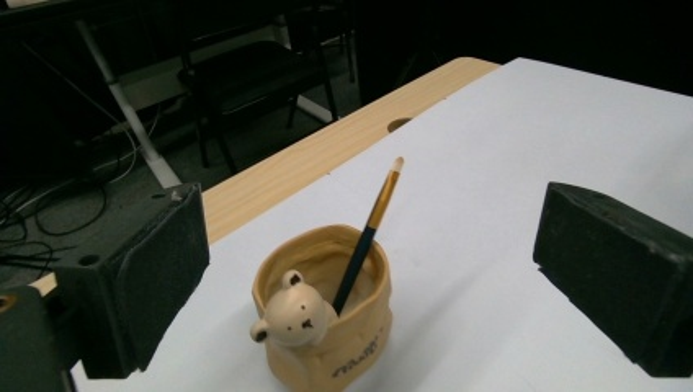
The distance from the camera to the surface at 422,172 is 0.374 m.
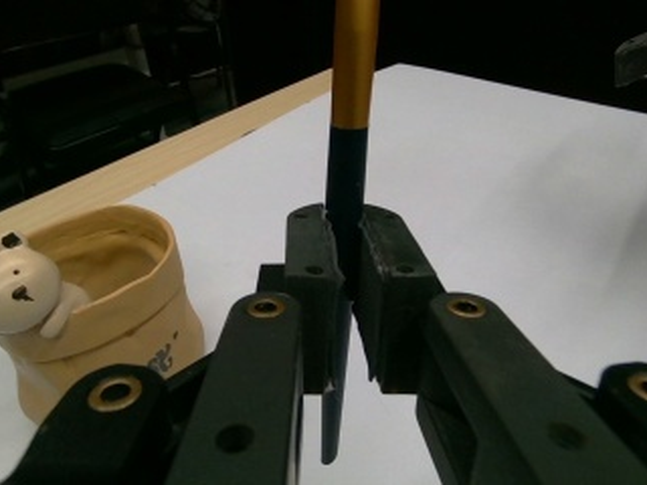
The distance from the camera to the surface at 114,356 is 0.171 m.
